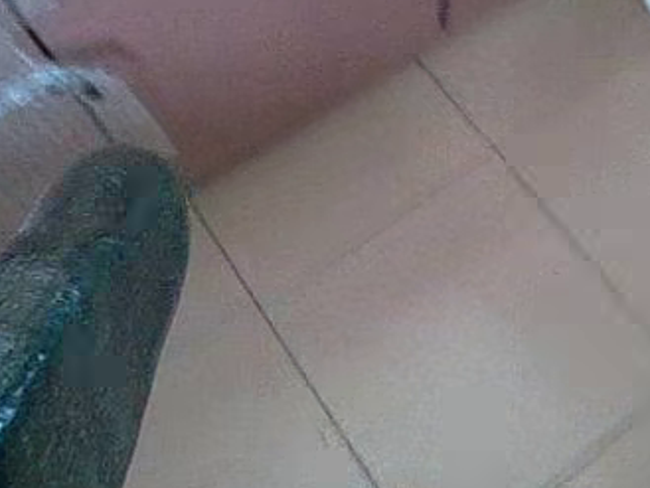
Quick sanity check: point (315, 210) more than 2 m out from the camera? (yes/no) Answer: no
Need to know if point (621, 368) is further from the camera than point (107, 467). (yes/no) Answer: yes
Which sits further from the lens, point (364, 471) or point (28, 451)? Answer: point (364, 471)
From the camera, how far is point (435, 10), in m? Answer: about 0.806 m
How far from the camera would you say point (101, 240) is, in m? Answer: about 0.078 m
